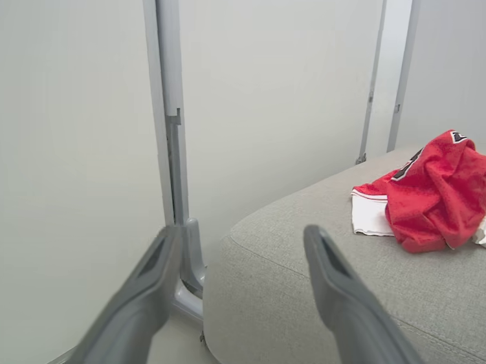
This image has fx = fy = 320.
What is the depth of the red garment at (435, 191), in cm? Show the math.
True size ≈ 12.9 cm
Edges: (413, 155), (466, 240)
Size in the image = √((466 - 413)² + (240 - 155)²) = 100 px
Depth = focal length · true size / size in the image = 320 · 12.9 / 100 = 41.3 cm
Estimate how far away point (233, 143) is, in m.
0.837
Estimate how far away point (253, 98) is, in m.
0.852
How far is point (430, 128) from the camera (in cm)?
136.6
